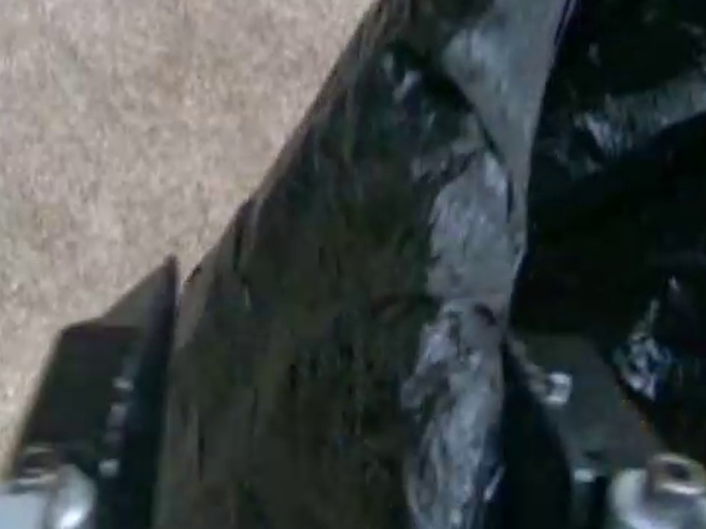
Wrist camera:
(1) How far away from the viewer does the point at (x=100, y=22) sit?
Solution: Roughly 0.391 metres.
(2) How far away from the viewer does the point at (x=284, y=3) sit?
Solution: Roughly 0.479 metres.
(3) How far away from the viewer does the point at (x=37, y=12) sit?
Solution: Roughly 0.369 metres.
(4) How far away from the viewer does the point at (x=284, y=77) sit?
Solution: Roughly 0.465 metres.
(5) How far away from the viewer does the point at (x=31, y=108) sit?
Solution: Roughly 0.355 metres.
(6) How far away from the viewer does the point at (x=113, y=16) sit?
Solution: Roughly 0.397 metres.
